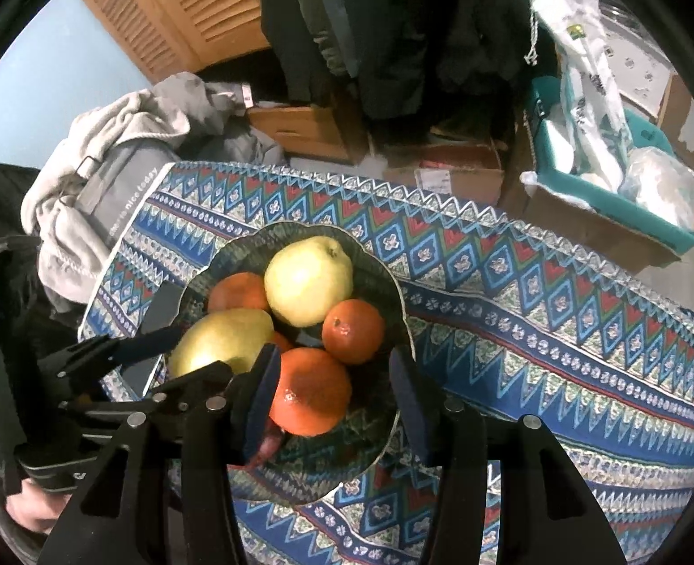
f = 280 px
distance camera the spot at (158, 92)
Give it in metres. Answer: It's roughly 0.473 m from the lens.
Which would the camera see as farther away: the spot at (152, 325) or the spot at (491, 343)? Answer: That would be the spot at (152, 325).
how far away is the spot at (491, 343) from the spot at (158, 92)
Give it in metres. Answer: That's roughly 0.866 m.
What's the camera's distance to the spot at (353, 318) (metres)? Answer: Its depth is about 0.190 m.
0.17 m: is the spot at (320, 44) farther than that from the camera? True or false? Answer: true
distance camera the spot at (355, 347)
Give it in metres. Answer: 0.188 m from the camera.
